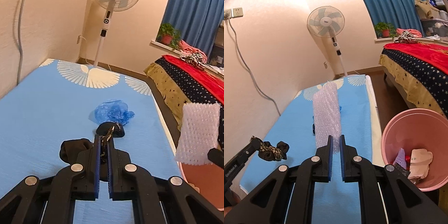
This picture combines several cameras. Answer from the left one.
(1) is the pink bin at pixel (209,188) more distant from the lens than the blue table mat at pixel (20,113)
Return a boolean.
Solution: true
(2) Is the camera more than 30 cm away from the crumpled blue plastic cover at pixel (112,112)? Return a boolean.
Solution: true
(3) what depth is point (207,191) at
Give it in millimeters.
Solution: around 399 mm
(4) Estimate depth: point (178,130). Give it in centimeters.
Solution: around 70 cm
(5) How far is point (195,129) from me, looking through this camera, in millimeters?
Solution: around 186 mm
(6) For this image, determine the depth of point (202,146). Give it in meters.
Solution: around 0.18 m
